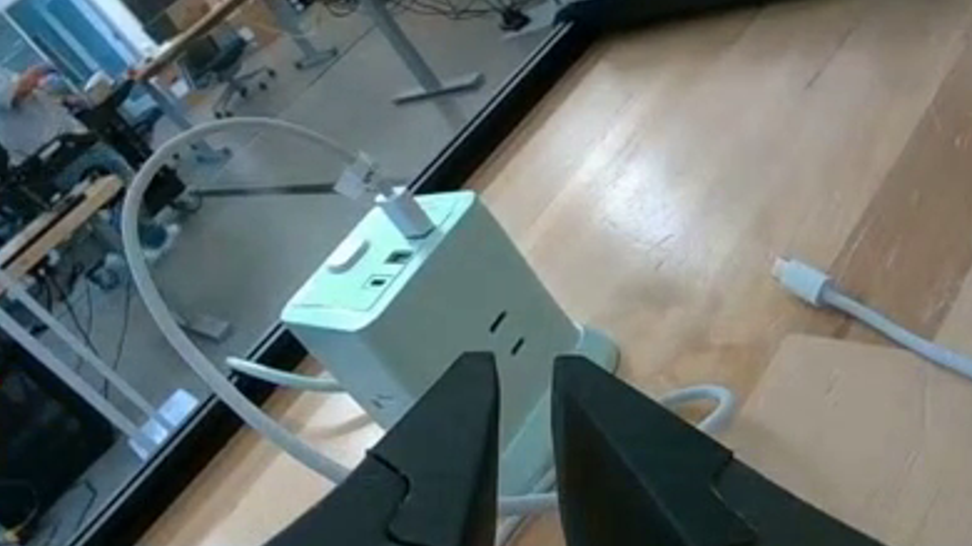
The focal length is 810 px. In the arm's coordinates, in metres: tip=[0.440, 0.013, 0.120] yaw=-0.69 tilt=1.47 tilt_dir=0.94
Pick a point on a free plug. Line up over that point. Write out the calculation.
Free plug: pixel (801, 280)
Going straight down, the gripper lands: below the image
Gap right in the image ≈ 0.053 m
Gap up in the image ≈ 0.143 m
Image right, in the arm's axes = (cos(yaw), sin(yaw)) = (cos(-0.69), sin(-0.69)) = (0.771, -0.637)
Image up, in the arm's axes = (-sin(yaw), cos(yaw)) = (0.637, 0.771)
Move = gap right × image right + gap up × image up = 0.053 × (0.771, -0.637) + 0.143 × (0.637, 0.771) = (0.132, 0.076) m
Target = tip + move = (0.440, 0.013) + (0.132, 0.076) = (0.572, 0.089) m
Length of the move = √(0.132² + 0.076²) = 0.152 m
Lined up before the move (within 0.02 m)? 0.152 ≥ 0.02, so no
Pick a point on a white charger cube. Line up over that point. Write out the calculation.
White charger cube: pixel (395, 300)
Going straight down, the gripper lands: below the image
Gap right in the image ≈ -0.058 m
Gap up in the image ≈ 0.130 m
Image right, in the arm's axes = (cos(yaw), sin(yaw)) = (cos(-0.69), sin(-0.69)) = (0.771, -0.637)
Image up, in the arm's axes = (-sin(yaw), cos(yaw)) = (0.637, 0.771)
Move = gap right × image right + gap up × image up = -0.058 × (0.771, -0.637) + 0.130 × (0.637, 0.771) = (0.038, 0.137) m
Target = tip + move = (0.440, 0.013) + (0.038, 0.137) = (0.478, 0.150) m
Length of the move = √(0.038² + 0.137²) = 0.142 m
Lined up before the move (within 0.02 m)? 0.142 ≥ 0.02, so no
